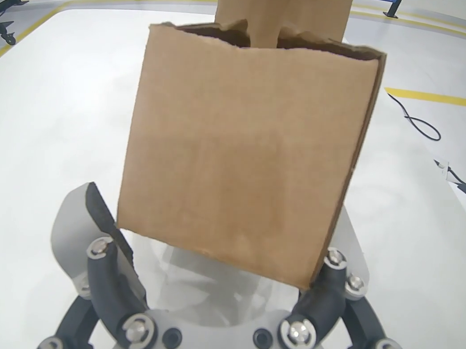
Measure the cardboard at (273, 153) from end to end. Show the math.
Real size ≈ 8.6 cm
Endpoints: (132, 119), (351, 172)
Apparent size = √((351 − 132)² + (172 − 119)²) = 225 px
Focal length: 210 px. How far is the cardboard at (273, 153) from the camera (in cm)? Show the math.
Distance from the camera = focal length × real size ÷ apparent size = 210 × 8.6 ÷ 225 = 8.0 cm
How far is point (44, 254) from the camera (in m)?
0.148
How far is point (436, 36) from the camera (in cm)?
203.0
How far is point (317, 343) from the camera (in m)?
0.055
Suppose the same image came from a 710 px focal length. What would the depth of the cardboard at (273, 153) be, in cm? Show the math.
Distance from the camera = focal length × real size ÷ apparent size = 710 × 8.6 ÷ 225 = 27.1 cm
